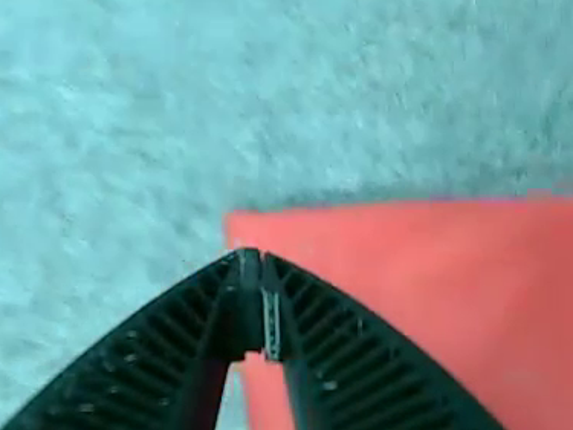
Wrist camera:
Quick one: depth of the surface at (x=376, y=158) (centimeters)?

25.4 centimeters

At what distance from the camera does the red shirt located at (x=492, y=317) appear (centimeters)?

24.4 centimeters

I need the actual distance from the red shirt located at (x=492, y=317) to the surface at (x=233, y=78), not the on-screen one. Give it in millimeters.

124 millimeters

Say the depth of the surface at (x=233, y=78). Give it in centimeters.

25.0 centimeters

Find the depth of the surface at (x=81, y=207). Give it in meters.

0.249 meters

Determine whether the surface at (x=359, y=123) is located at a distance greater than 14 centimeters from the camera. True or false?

True

